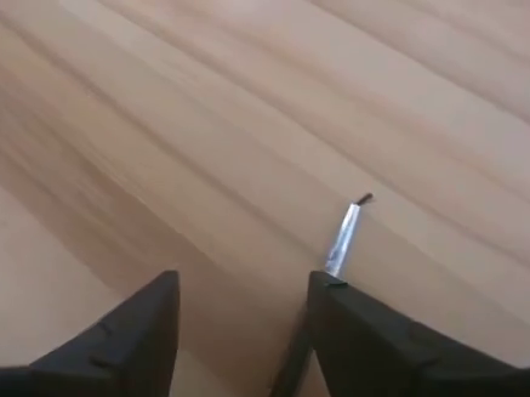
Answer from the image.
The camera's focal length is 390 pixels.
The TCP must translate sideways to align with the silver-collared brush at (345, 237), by 34 mm to the right.
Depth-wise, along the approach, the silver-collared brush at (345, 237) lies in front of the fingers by 24 mm.
